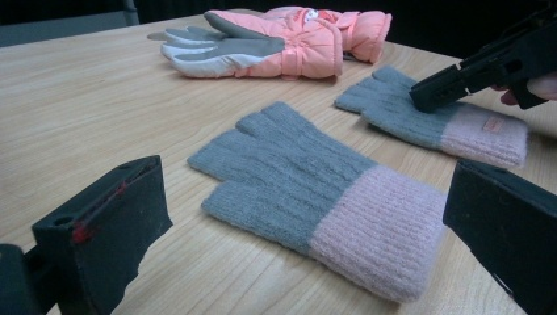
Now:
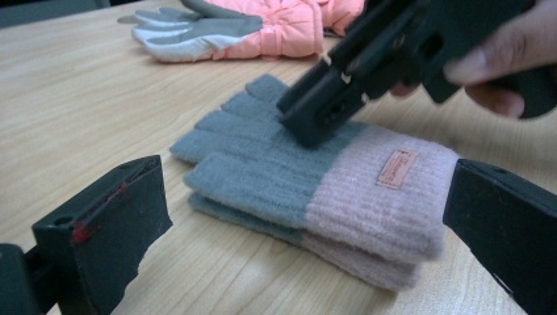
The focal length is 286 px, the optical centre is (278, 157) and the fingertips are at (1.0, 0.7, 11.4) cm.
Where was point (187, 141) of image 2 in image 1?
[203, 154]
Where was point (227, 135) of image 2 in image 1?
[242, 154]
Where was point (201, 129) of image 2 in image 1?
[217, 145]
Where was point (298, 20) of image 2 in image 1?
[319, 43]
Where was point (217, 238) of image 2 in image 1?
[232, 248]
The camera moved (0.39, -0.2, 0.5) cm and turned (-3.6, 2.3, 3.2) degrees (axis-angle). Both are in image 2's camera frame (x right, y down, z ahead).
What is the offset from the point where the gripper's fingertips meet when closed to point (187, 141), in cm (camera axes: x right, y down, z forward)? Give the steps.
In image 1: (203, 154)
Lens distortion: small
Without the rotation = (203, 154) rotated by (3.6, -2.3, -3.2) degrees = (190, 140)
Disparity in x = 190 - 187 = 3 px, too small to triangulate
Estimated depth ≈ 17.8 cm
Right of the camera = (x - centre x) · depth / focal length = (187 - 278) · 17.8 / 286 = -5.7 cm
Down from the camera = (y - centre y) · depth / focal length = (141 - 157) · 17.8 / 286 = -1.0 cm
From the fingertips = (right, down, depth) - fingertips = (-5.7, -1.0, 17.8) - (1.0, 0.7, 11.4) = (-6.7, -1.7, 6.4) cm
If I closed now, would that point be between the fingertips? no
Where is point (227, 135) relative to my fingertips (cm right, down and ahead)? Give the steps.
In image 1: (242, 154)
Lens distortion: small
Without the rotation = (242, 154) rotated by (3.6, -2.3, -3.2) degrees = (230, 138)
Disparity in x = 230 - 227 = 3 px, too small to triangulate
Estimated depth ≈ 17.6 cm
Right of the camera = (x - centre x) · depth / focal length = (227 - 278) · 17.6 / 286 = -3.1 cm
Down from the camera = (y - centre y) · depth / focal length = (135 - 157) · 17.6 / 286 = -1.4 cm
From the fingertips = (right, down, depth) - fingertips = (-3.1, -1.4, 17.6) - (1.0, 0.7, 11.4) = (-4.1, -2.1, 6.2) cm
If I closed now, would that point be between the fingertips? no
